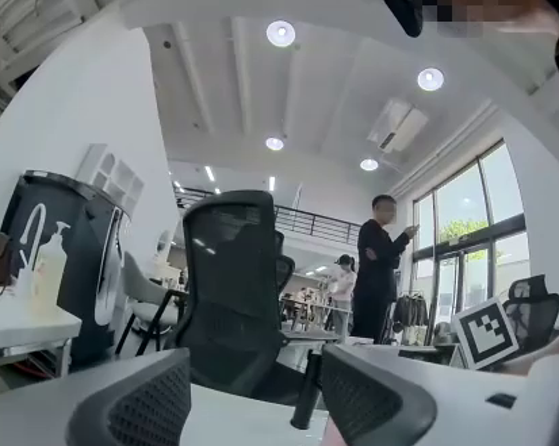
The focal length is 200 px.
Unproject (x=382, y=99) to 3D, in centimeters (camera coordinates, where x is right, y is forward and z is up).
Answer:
(258.9, 461.0, 313.1)

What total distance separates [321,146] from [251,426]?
288.90 inches

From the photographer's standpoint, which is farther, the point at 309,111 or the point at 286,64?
the point at 309,111

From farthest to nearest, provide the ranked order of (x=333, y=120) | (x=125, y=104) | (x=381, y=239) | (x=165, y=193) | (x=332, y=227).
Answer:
1. (x=332, y=227)
2. (x=333, y=120)
3. (x=165, y=193)
4. (x=125, y=104)
5. (x=381, y=239)

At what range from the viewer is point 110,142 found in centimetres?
202.9

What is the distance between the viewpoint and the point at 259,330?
0.473 metres

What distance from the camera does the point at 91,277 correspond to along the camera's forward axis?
2.700 feet

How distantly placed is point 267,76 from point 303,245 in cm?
502.4

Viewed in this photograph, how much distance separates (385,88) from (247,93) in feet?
12.445

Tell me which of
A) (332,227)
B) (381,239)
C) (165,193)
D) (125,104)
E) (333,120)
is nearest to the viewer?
(381,239)

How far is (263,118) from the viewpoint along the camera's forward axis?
648.2cm

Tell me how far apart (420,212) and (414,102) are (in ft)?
10.048

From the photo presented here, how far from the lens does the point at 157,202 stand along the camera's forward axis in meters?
3.436

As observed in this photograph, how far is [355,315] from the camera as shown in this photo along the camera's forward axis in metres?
1.338

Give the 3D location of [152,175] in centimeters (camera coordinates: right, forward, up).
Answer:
(-215.0, 311.3, 88.3)

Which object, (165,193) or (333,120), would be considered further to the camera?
(333,120)

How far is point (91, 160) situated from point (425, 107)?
6440 millimetres

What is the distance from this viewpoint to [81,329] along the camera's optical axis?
72.1 centimetres

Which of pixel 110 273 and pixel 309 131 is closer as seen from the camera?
pixel 110 273

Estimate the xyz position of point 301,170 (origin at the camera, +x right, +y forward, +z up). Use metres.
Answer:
(0.740, 6.930, 1.771)

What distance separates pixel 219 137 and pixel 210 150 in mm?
616

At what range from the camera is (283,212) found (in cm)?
668.1

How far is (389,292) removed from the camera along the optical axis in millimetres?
1319
